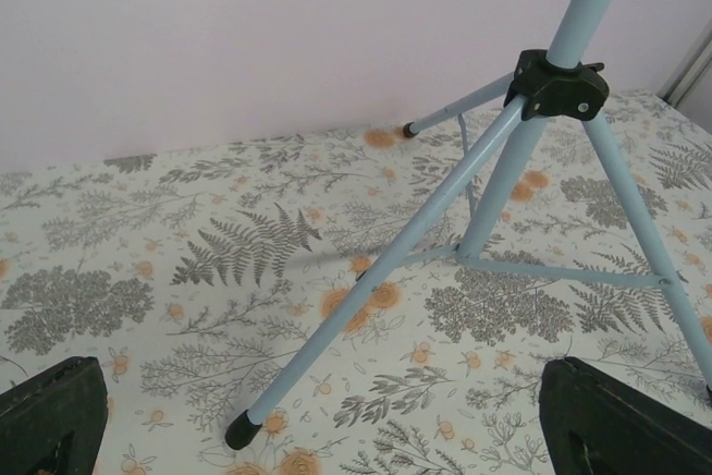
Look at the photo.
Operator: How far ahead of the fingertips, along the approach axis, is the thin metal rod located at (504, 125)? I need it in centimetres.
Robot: 21.5 cm
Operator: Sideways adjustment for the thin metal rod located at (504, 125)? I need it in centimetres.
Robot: 11.2 cm right
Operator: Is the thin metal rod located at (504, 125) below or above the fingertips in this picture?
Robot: above
